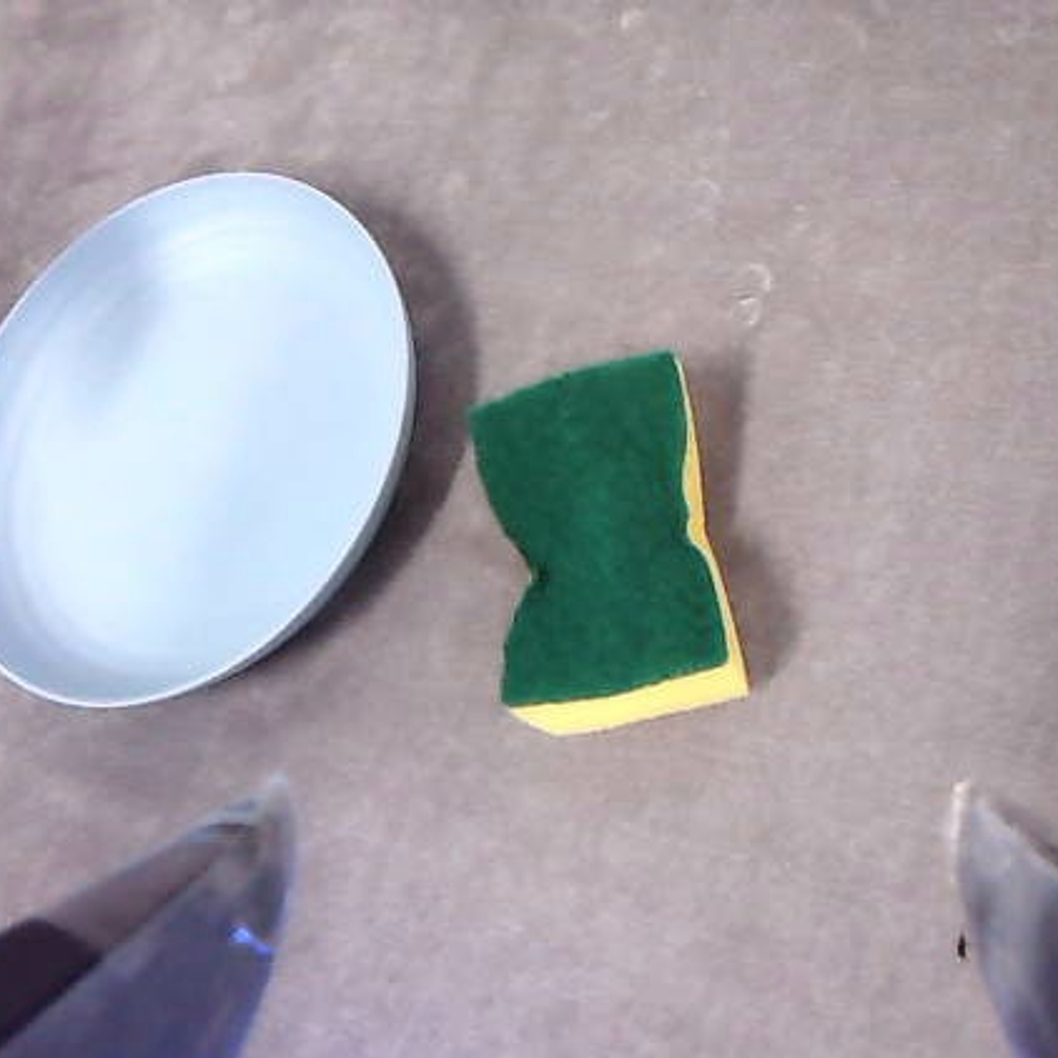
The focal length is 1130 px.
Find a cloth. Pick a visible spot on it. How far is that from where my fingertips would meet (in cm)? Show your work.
Where the fingertips would meet: at (628, 816), depth ≈ 13.4 cm
Cloth: at (605, 537), depth ≈ 31.9 cm
Ahead = object depth - fingertip depth = 31.9 - 13.4 = 18.5 cm
Right of the fingertips ≈ -0.7 cm
Down from the fingertips ≈ -4.3 cm
Straight-line distance = sqrt(ahead^2 + right^2 + down^2) = sqrt(18.5^2 + (-0.7)^2 + (-4.3)^2) = 19.0 cm
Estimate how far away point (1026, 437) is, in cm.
31.9
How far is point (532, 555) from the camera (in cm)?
33.6
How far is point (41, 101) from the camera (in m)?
0.52
